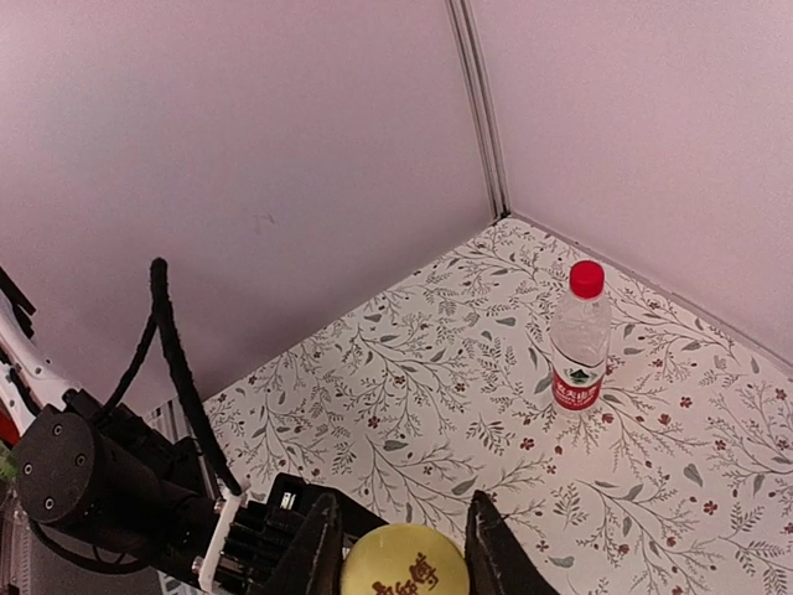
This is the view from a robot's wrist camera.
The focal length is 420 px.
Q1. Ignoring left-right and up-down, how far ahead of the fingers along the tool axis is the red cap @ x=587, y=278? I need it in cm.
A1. 25.0

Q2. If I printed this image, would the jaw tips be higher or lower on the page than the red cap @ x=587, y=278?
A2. lower

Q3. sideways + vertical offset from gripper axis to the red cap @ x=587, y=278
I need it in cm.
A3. right by 16.3, down by 4.4

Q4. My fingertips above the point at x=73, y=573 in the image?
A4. yes

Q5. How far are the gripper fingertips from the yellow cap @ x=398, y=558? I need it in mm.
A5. 19

